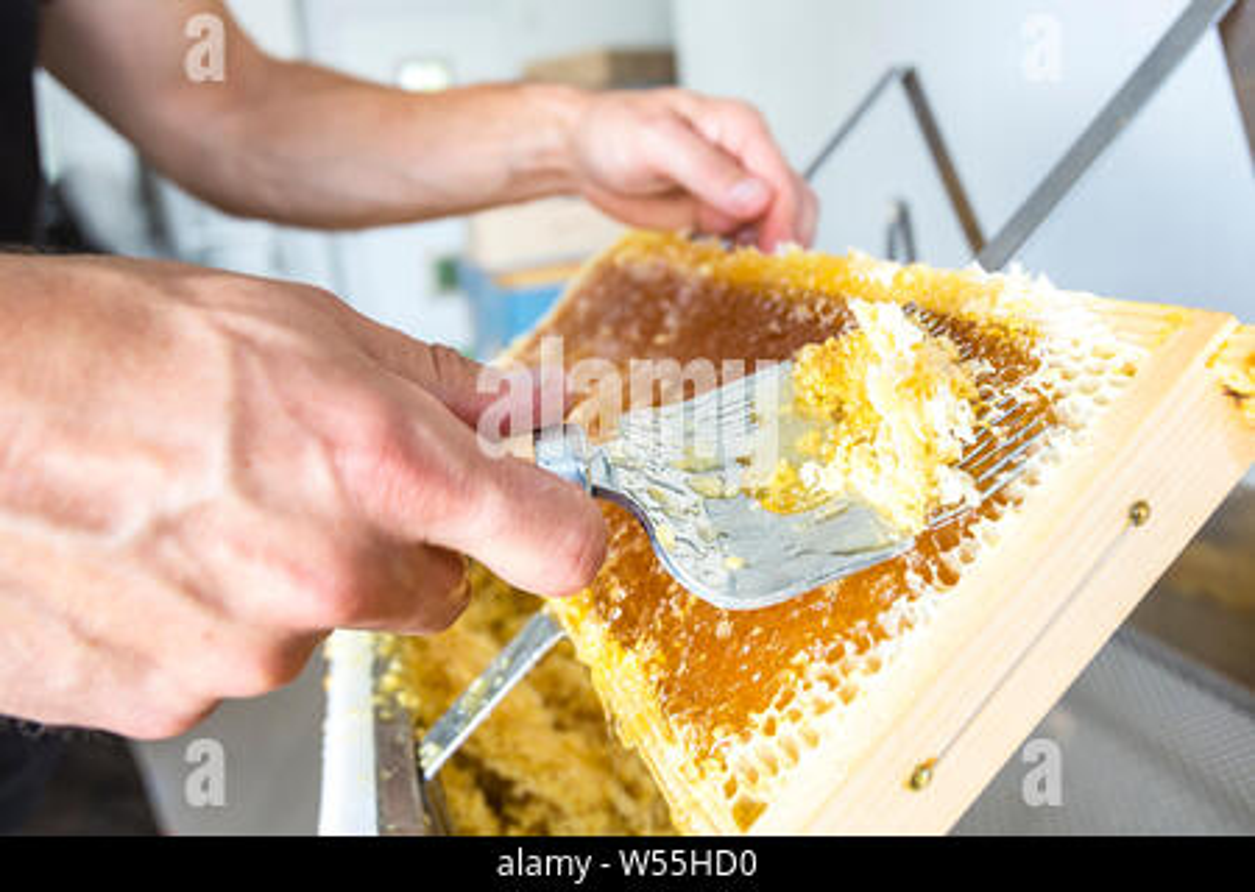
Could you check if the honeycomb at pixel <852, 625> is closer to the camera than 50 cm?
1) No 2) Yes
2
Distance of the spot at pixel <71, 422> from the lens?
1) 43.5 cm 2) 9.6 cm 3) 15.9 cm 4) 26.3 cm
4
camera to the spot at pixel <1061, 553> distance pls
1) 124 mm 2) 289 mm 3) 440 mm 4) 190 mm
2
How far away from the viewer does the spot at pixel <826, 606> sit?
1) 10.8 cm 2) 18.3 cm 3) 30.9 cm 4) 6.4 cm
3
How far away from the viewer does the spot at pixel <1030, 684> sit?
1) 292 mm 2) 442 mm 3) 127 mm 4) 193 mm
1
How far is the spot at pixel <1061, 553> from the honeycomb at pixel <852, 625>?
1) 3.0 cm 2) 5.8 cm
2
